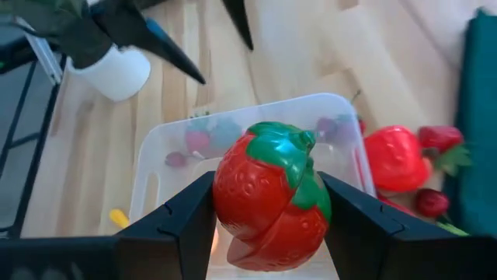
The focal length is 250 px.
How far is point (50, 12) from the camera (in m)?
0.289
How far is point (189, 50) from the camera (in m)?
0.411
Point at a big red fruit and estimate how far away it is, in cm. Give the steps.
Location: (272, 198)
Opposite edges: (216, 210), (323, 183)
Size in the image = √((323 - 216)² + (210 - 183)²) = 110 px
Real size ≈ 3.7 cm
Distance = focal length · real size / size in the image = 250 · 3.7 / 110 = 8.4 cm
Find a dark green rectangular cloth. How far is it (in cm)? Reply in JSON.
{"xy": [470, 189], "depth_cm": 20.4}
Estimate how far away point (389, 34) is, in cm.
30.4
